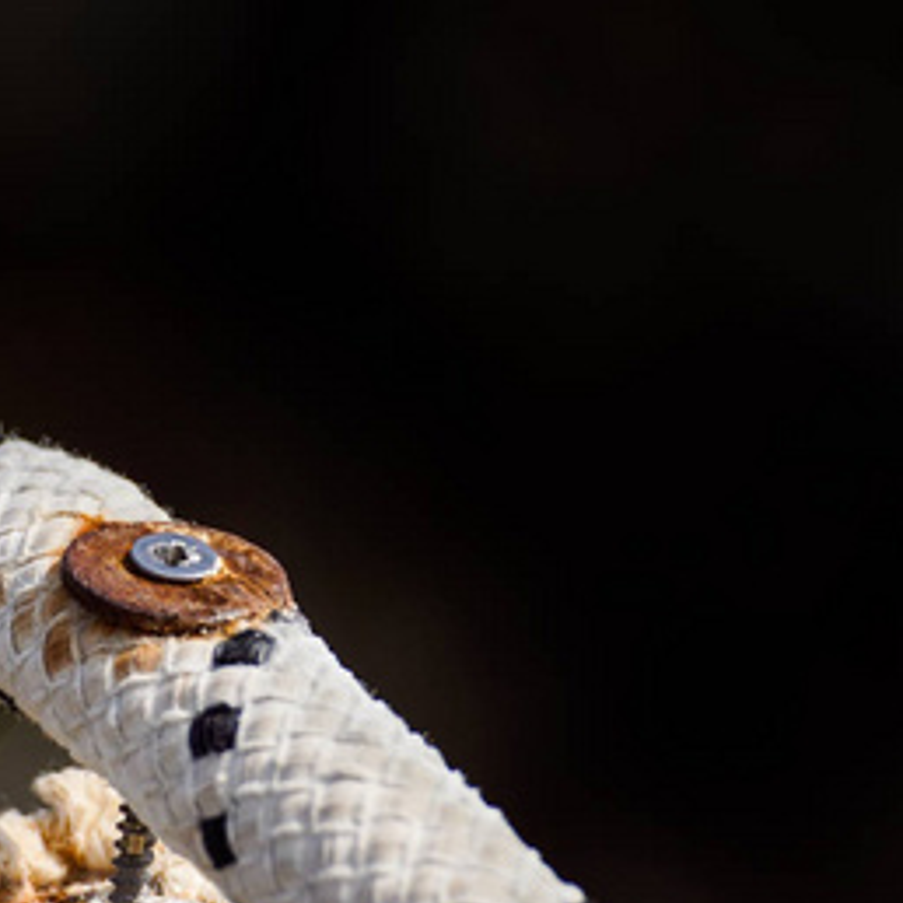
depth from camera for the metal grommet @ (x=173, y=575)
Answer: Approximately 0.301 metres.
